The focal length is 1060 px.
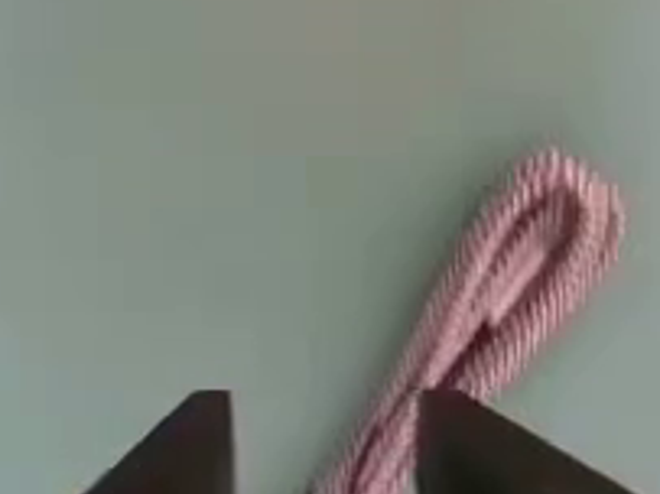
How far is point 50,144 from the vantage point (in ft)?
0.750

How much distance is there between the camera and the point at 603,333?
219mm

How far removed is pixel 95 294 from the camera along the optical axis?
0.230 metres

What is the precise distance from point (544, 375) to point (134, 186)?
95mm

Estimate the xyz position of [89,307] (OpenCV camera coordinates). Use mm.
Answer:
(-54, 13, 230)

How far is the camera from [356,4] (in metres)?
0.220

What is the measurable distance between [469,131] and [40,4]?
96 millimetres

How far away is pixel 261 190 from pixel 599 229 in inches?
2.72

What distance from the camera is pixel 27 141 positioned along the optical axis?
0.229 meters

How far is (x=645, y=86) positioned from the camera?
21.5 cm

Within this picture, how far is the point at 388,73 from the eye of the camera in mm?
220

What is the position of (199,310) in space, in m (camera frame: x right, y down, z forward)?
(-0.029, 0.014, 0.227)

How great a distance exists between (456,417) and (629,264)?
129 millimetres

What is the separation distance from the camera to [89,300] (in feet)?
0.755
